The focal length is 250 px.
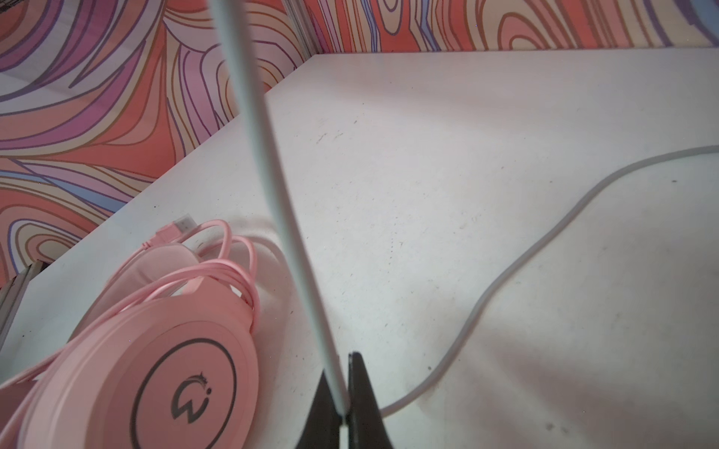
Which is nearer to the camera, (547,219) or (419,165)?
(547,219)

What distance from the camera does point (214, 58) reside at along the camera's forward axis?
543mm

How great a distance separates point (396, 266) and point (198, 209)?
12.18 inches

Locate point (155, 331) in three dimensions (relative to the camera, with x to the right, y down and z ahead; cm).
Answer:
(-9.2, 4.9, 12.3)

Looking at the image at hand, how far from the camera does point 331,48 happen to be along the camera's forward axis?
2.005 feet

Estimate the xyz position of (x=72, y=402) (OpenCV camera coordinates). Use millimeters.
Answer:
(-105, 65, 97)

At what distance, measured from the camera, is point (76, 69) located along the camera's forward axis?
43.6 cm

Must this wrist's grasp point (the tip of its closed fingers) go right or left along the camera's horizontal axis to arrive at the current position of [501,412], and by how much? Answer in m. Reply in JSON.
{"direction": "right", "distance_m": 0.076}

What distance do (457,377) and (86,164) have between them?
690 mm

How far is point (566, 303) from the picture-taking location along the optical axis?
0.446ft

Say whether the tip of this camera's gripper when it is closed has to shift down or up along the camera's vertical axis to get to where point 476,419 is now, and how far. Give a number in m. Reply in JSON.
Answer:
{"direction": "down", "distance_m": 0.039}

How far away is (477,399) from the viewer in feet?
0.416

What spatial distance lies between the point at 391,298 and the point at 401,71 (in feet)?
1.091

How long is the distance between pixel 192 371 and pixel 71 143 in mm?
584

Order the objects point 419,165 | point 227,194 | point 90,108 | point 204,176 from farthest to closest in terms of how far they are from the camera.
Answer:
point 90,108
point 204,176
point 227,194
point 419,165

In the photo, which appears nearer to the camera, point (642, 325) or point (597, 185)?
point (642, 325)

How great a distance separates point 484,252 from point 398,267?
58 mm

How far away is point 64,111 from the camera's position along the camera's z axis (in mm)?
447

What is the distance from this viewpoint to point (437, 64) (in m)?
0.345

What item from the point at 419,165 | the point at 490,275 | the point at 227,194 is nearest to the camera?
the point at 490,275

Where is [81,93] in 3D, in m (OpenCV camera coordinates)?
(-0.472, -0.219, 0.450)

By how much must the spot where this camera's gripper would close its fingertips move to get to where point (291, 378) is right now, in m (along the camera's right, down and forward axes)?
(-0.035, 0.047, 0.074)

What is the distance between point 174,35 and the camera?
1.613 feet

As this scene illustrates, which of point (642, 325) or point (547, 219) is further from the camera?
point (547, 219)

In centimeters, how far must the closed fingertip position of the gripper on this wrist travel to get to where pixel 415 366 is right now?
7.1

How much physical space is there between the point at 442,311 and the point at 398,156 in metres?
0.157

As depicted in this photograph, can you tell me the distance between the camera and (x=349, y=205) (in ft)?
0.808
